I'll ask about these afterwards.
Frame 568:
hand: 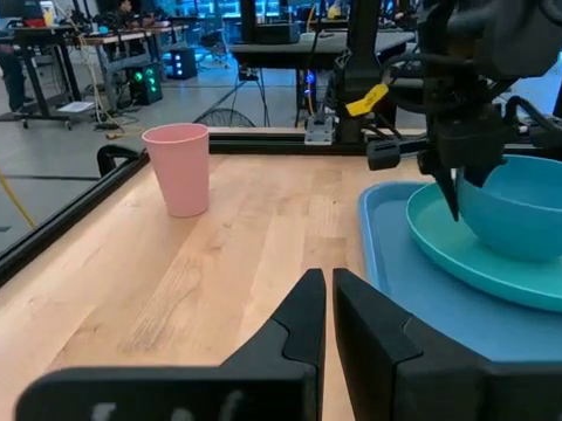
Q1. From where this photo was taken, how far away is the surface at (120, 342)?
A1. 330 mm.

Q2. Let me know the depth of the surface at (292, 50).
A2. It's roughly 1010 mm from the lens.

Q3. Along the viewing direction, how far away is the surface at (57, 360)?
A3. Estimated at 312 mm.

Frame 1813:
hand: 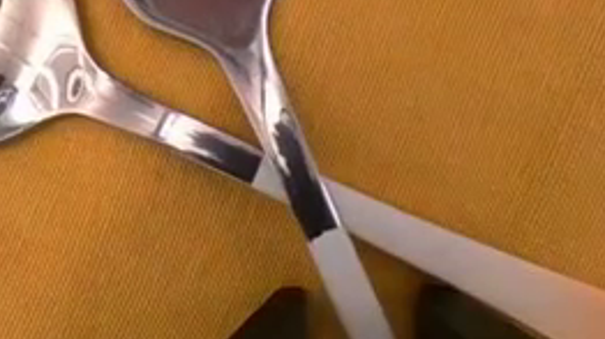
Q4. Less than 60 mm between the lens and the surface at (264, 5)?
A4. no

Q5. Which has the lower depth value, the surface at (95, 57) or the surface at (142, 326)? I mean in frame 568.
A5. The surface at (142, 326) is closer.

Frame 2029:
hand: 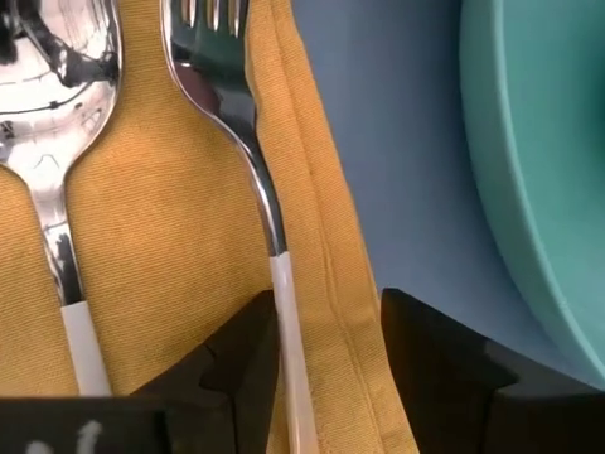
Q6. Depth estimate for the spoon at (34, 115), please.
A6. Roughly 85 mm.

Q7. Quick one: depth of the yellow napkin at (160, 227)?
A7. About 98 mm from the camera.

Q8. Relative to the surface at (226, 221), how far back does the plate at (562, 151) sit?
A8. About 30 mm further away.

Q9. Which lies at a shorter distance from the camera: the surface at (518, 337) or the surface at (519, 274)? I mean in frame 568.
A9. It's the surface at (518, 337).

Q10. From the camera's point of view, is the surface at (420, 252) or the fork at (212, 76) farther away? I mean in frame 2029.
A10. The surface at (420, 252), it's more distant.

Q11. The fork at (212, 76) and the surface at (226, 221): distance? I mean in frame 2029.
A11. Somewhere around 35 mm.

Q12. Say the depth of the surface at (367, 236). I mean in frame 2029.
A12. It's 112 mm away.

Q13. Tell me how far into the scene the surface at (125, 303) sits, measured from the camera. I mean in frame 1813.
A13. 107 mm.

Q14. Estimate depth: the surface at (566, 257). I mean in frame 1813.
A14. Estimated at 107 mm.

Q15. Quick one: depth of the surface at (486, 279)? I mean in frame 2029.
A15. I'd say 126 mm.

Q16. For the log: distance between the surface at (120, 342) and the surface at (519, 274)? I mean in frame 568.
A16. Roughly 384 mm in a straight line.

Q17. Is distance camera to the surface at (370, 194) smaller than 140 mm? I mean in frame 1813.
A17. yes

